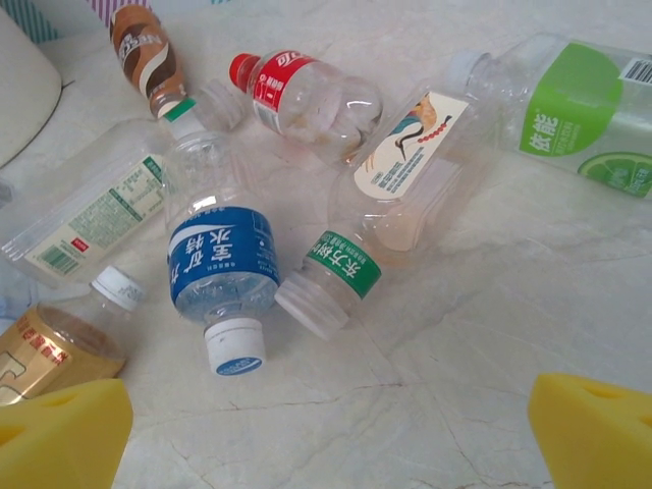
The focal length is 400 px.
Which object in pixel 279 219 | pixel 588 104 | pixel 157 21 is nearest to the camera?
pixel 588 104

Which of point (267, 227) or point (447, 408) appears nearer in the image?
point (447, 408)

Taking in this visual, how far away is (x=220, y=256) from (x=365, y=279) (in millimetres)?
78

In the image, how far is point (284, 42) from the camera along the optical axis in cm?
40.5

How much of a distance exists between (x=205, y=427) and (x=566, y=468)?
204 millimetres

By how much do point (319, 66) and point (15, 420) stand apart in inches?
10.34

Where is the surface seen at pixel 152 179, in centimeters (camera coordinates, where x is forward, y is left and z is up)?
(29.9, 12.7, 5.0)

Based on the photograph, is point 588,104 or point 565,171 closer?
point 588,104

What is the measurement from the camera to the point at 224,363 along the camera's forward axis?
20.3 centimetres

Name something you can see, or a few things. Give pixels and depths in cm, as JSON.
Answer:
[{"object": "plastic bottles", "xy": [222, 267], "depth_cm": 21.3}, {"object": "worktop", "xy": [490, 336], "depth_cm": 21.4}]

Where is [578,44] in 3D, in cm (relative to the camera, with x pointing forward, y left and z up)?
(22.0, -14.3, 11.2)

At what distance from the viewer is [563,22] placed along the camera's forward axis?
310mm

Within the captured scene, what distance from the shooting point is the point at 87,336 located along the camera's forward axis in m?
0.237

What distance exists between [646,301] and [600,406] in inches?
6.83

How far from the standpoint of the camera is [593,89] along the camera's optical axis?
203 mm

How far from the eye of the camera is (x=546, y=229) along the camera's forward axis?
0.234m

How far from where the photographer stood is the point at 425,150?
0.212m

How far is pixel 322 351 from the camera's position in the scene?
0.777 feet
